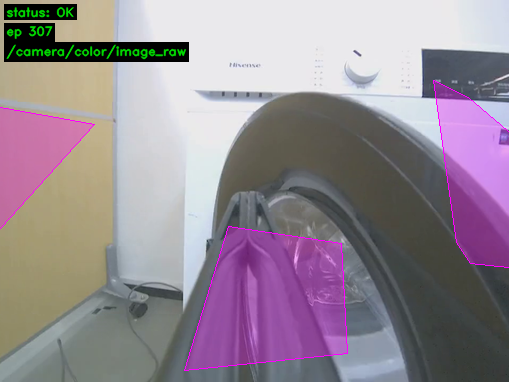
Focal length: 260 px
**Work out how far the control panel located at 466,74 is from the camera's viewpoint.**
Around 40 centimeters

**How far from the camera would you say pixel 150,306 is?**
Around 110 centimeters

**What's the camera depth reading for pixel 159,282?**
Around 115 centimeters

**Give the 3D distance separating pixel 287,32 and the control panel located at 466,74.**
Around 31 centimeters

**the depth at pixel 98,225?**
Around 103 centimeters

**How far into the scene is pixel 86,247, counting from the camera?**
Around 98 centimeters

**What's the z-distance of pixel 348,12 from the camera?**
Around 42 centimeters

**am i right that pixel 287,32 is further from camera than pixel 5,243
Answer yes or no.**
No

